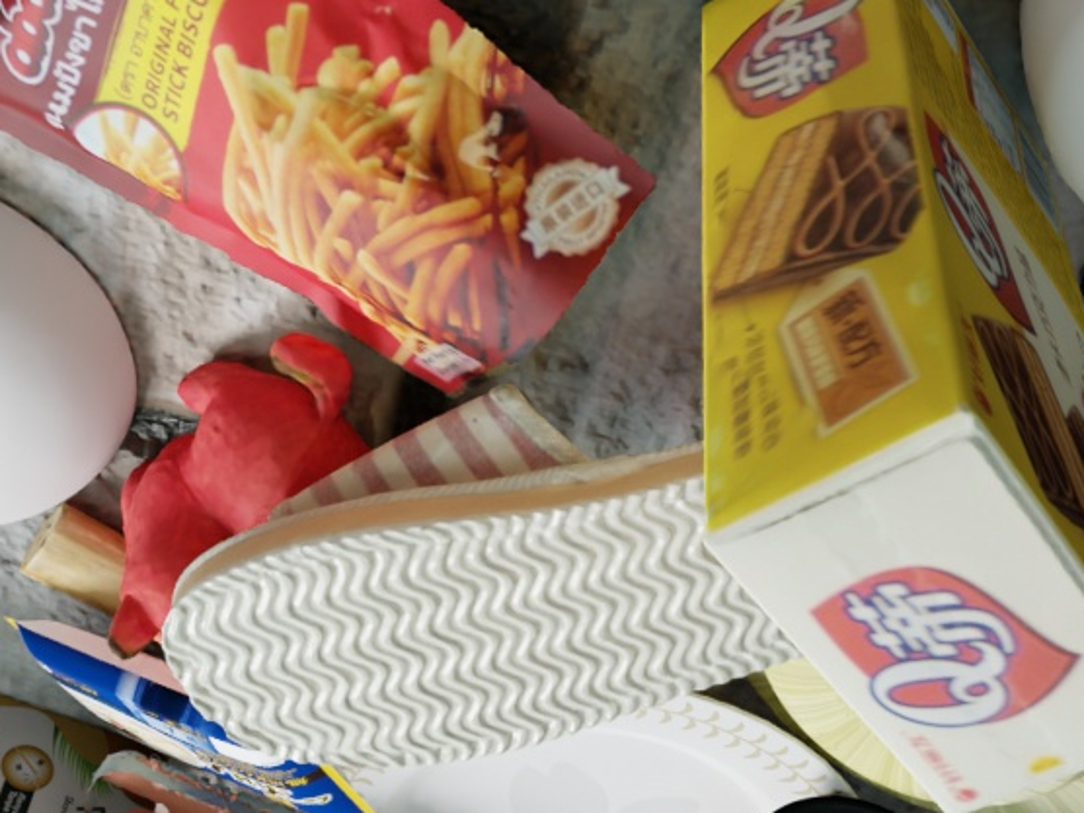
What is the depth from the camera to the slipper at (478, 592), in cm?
56.9
